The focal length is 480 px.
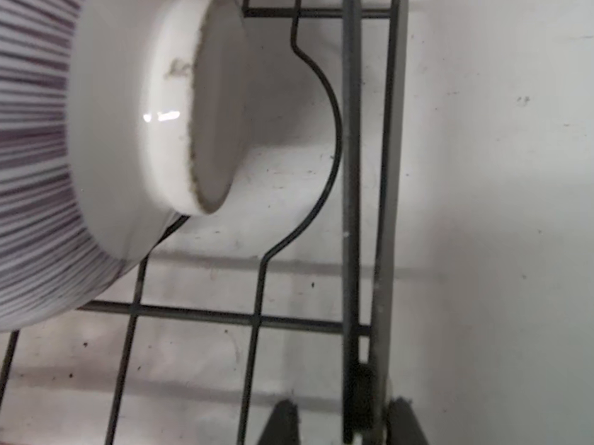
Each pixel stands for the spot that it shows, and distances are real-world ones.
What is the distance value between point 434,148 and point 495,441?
82 mm

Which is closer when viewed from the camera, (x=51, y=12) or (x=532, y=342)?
(x=51, y=12)

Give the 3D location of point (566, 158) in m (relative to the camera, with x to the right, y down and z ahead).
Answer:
(0.086, -0.019, 0.144)

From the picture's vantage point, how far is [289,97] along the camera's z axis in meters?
0.166

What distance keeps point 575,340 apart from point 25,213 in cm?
14.0

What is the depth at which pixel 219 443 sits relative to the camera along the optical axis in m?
0.154

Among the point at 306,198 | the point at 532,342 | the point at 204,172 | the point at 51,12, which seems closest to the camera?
the point at 51,12

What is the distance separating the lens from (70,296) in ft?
0.350

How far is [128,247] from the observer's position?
10.8 cm

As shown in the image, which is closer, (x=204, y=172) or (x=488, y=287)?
(x=204, y=172)

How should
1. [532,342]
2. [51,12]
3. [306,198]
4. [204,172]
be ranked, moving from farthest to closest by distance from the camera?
[306,198] → [532,342] → [204,172] → [51,12]

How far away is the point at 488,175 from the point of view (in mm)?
148

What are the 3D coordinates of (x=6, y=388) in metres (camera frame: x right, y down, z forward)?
(-0.092, 0.048, 0.171)

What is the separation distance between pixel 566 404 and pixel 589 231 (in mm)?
47

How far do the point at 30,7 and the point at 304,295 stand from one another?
4.09 inches

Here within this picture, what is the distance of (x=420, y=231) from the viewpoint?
15.0cm

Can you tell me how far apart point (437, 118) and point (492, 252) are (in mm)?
44

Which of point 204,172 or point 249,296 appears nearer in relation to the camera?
point 204,172

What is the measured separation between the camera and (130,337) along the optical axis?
0.537 feet

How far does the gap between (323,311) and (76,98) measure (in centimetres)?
9.4

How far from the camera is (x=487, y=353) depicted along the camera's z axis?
5.56 inches

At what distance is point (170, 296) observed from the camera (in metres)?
0.164

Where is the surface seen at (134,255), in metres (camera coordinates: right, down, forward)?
(-0.036, 0.006, 0.113)
